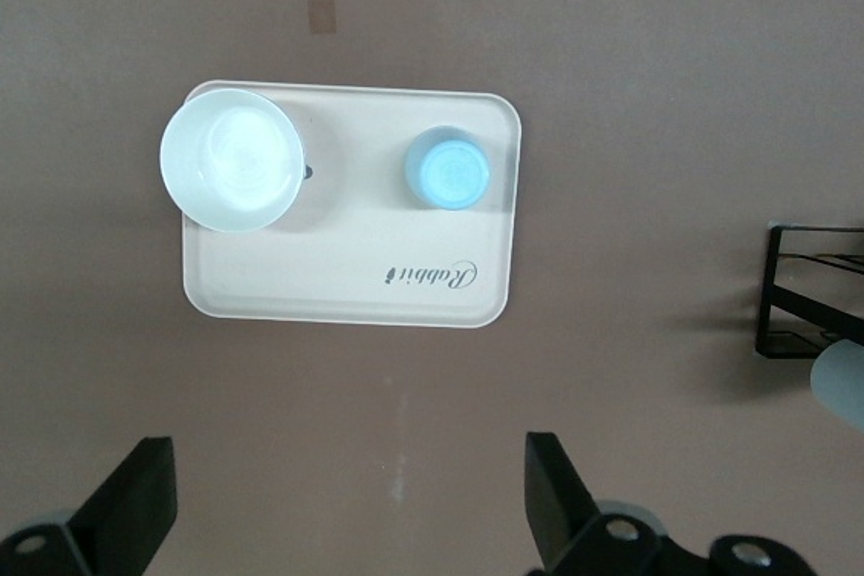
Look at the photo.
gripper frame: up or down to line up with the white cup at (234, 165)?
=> Up.
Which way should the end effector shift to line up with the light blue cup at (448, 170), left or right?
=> Right.
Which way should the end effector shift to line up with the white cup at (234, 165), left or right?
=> Left.
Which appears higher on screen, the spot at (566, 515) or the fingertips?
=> The fingertips.
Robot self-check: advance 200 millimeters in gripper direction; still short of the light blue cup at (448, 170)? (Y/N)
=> Y.
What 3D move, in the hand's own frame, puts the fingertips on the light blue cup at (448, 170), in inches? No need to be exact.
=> Right 2 inches; up 3 inches; forward 12 inches.
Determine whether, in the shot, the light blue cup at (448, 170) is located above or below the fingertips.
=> Above.
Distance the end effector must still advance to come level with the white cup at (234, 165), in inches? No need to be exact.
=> Approximately 15 inches.
